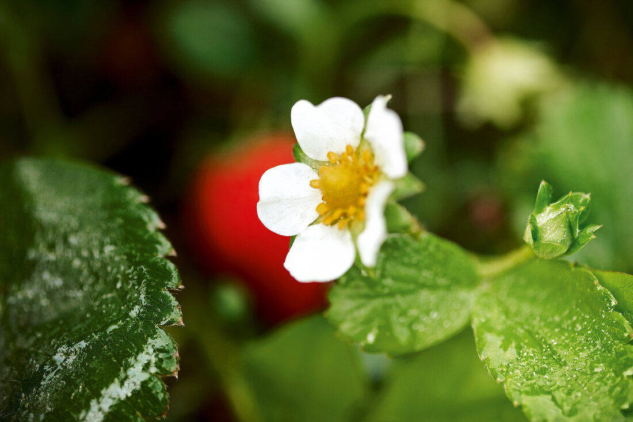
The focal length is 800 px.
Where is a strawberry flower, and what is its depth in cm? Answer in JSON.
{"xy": [334, 187], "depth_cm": 10.1}
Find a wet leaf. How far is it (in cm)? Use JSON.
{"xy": [405, 296], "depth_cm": 11.1}
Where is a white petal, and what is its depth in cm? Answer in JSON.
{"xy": [374, 223], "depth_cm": 9.1}
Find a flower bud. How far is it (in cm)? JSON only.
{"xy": [559, 224], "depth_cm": 9.8}
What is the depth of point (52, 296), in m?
0.12
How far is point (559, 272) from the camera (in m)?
0.11
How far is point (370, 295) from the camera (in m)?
0.11
